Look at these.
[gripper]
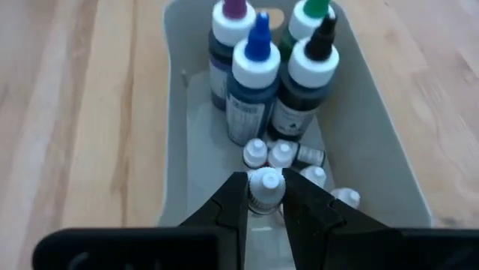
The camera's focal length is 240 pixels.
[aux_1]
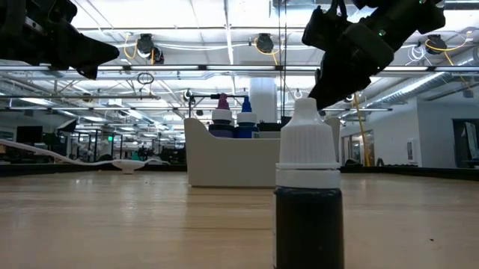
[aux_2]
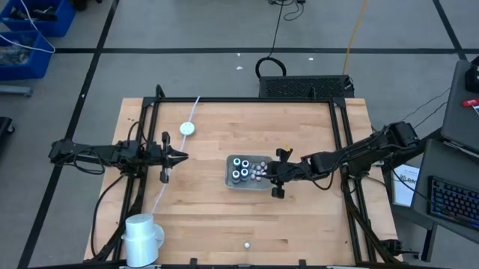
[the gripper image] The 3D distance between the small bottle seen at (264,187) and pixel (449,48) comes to 33.8 cm.
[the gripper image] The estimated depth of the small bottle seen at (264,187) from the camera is 8.9 cm.
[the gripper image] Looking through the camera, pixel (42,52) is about 25.3 cm away.
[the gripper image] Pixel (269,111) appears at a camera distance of 17.2 cm.
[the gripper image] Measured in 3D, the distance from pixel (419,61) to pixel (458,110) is 6.8 cm.
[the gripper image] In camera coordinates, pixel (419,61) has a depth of 27.8 cm.
